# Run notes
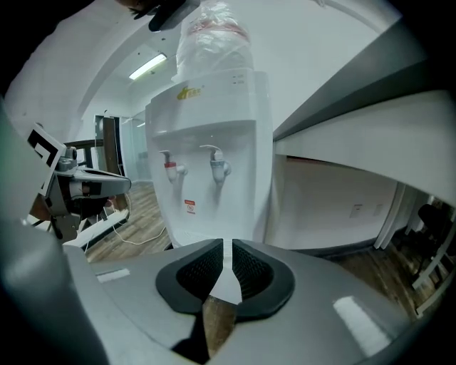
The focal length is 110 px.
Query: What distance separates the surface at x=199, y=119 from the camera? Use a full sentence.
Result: The image puts the surface at x=199, y=119 at a depth of 17cm.
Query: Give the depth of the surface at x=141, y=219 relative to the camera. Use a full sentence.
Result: The surface at x=141, y=219 appears at a camera distance of 106cm.
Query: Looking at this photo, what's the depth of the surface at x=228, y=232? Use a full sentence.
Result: Seen from the camera, the surface at x=228, y=232 lies at a depth of 27cm.
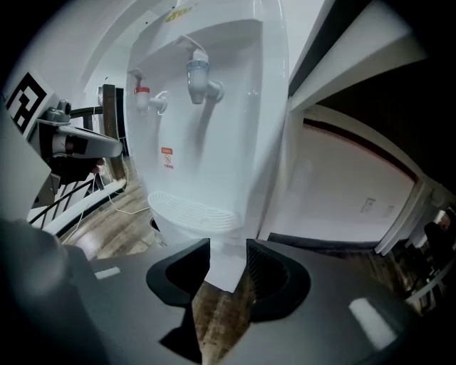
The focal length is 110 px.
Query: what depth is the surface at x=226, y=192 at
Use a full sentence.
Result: The estimated depth of the surface at x=226, y=192 from the camera is 18cm.
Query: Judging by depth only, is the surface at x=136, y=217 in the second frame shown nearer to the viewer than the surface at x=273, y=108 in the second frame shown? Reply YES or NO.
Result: NO.
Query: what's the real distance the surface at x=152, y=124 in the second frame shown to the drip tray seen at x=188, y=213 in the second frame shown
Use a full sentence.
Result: The actual distance between the surface at x=152, y=124 in the second frame shown and the drip tray seen at x=188, y=213 in the second frame shown is close to 19cm.
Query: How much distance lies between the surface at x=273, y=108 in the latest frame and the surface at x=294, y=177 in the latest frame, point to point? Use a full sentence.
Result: The vector from the surface at x=273, y=108 in the latest frame to the surface at x=294, y=177 in the latest frame has a length of 39cm.
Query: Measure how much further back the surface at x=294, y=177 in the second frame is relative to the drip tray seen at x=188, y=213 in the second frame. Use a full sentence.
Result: The offset in depth of the surface at x=294, y=177 in the second frame relative to the drip tray seen at x=188, y=213 in the second frame is 20cm.
